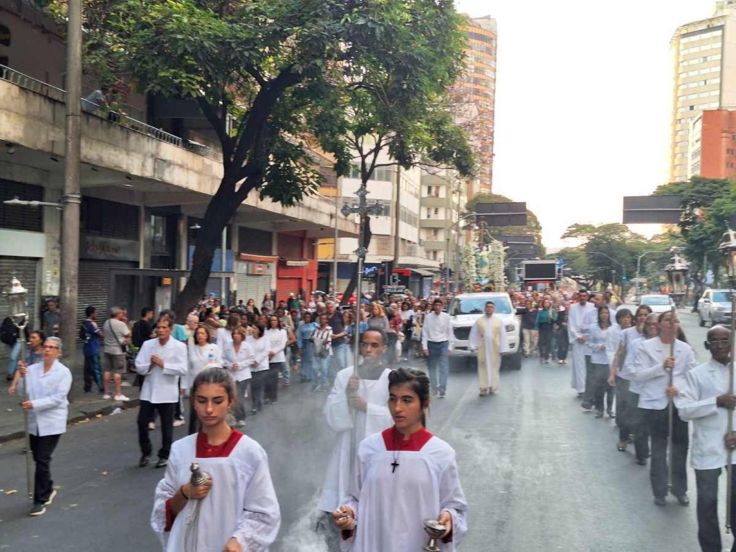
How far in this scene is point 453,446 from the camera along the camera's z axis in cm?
923

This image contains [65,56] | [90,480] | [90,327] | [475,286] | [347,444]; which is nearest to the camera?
[347,444]

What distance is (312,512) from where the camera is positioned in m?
6.55

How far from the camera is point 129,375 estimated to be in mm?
16297

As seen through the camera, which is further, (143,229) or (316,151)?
(316,151)

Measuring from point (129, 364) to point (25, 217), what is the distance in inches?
170

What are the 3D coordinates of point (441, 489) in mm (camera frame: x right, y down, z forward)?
(318, 921, 3391)

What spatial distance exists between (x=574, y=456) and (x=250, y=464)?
20.9 ft

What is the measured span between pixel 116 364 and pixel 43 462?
21.9 feet

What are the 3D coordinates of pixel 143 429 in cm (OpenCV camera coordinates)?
(-240, 165, 841)

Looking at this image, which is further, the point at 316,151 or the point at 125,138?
the point at 316,151

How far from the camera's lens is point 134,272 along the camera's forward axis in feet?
52.7

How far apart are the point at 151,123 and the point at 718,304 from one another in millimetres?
23014

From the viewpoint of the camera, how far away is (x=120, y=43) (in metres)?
14.1

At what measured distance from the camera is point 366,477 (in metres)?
3.43

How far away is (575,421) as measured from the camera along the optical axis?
36.7 ft

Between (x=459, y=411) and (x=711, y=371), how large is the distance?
6.83 meters

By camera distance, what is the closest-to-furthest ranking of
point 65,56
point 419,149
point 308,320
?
point 308,320
point 65,56
point 419,149

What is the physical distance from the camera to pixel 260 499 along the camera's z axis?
3281 millimetres

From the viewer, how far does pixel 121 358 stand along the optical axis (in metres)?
13.2

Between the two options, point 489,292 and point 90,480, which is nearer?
point 90,480

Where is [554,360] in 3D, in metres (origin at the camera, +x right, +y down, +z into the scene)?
(4.81, 2.18, 20.25)

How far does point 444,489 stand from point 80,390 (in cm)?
1190
